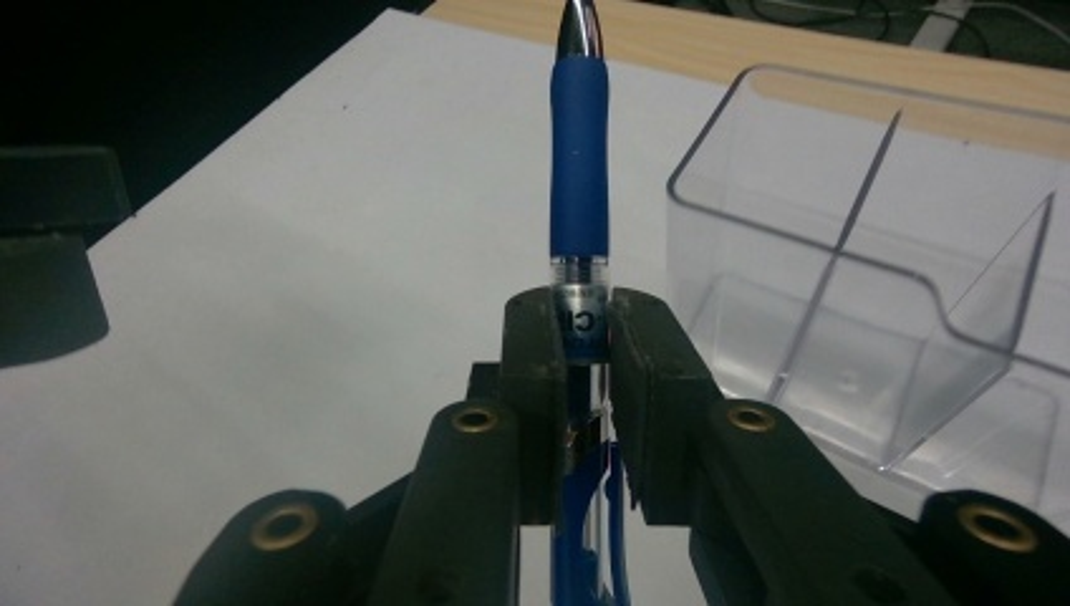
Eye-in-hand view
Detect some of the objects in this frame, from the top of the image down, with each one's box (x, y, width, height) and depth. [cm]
1. white paper sheet: [0, 13, 724, 593]; 27.4 cm
2. clear plastic organizer: [669, 68, 401, 465]; 11.6 cm

